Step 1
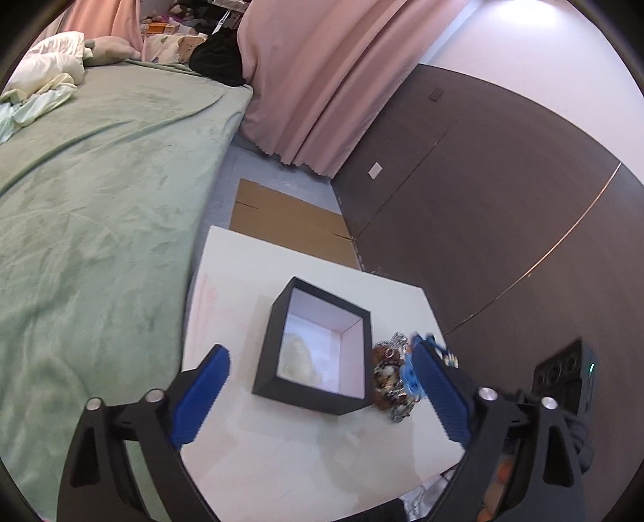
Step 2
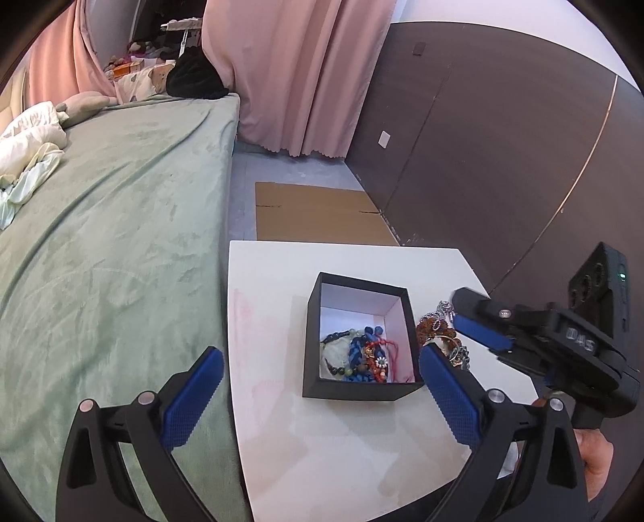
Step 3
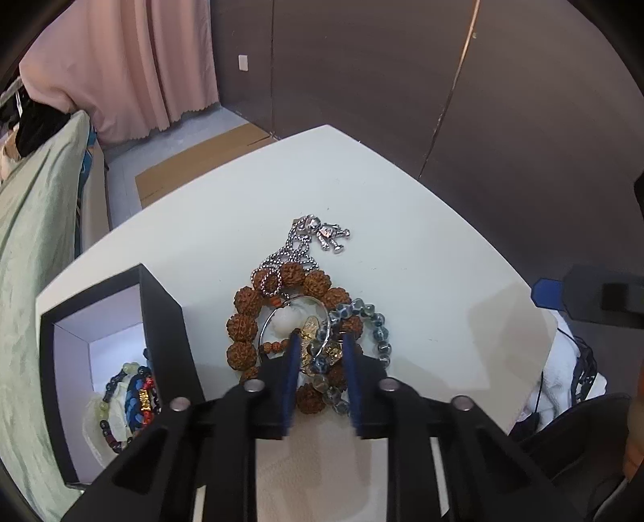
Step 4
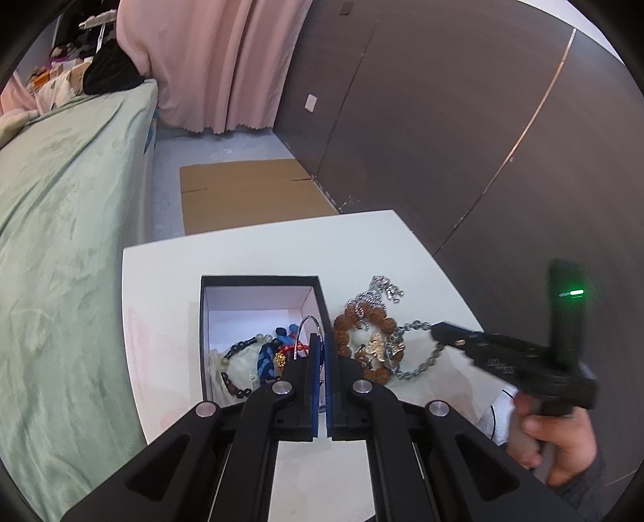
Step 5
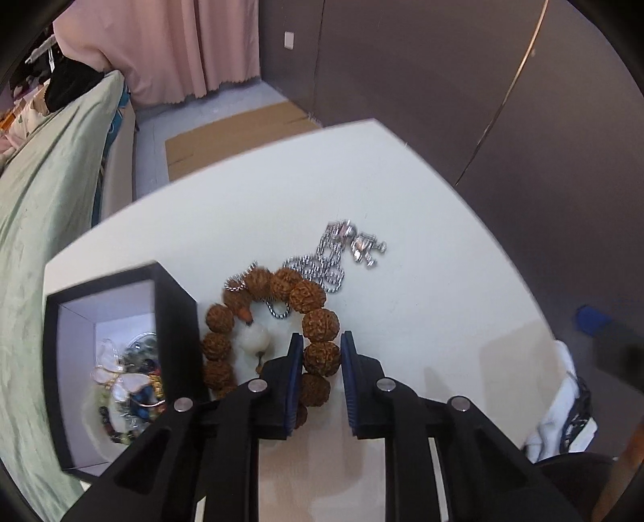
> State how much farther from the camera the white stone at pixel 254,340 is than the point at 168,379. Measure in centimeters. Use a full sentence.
The depth gap between the point at 168,379 and the farther white stone at pixel 254,340 is 5.1 cm.
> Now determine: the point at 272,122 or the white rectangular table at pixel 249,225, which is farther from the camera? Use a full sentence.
Ranking the point at 272,122 and the white rectangular table at pixel 249,225 by depth, the farther comes out as the point at 272,122.
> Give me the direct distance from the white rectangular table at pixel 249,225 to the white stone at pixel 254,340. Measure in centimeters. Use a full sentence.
The 3D distance between the white rectangular table at pixel 249,225 and the white stone at pixel 254,340 comes to 9.1 cm.
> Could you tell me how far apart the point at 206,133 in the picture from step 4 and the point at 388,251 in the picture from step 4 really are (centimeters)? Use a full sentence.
The point at 206,133 in the picture from step 4 and the point at 388,251 in the picture from step 4 are 161.8 cm apart.
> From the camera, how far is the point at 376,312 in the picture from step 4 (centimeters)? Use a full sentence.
In camera coordinates, the point at 376,312 in the picture from step 4 has a depth of 27.8 cm.
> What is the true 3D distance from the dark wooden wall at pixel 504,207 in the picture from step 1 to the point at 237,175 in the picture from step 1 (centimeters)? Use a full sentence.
Going straight from the dark wooden wall at pixel 504,207 in the picture from step 1 to the point at 237,175 in the picture from step 1 covers 131.4 cm.
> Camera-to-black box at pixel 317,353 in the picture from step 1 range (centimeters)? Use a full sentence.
The z-distance from the camera to the black box at pixel 317,353 in the picture from step 1 is 28.6 cm.
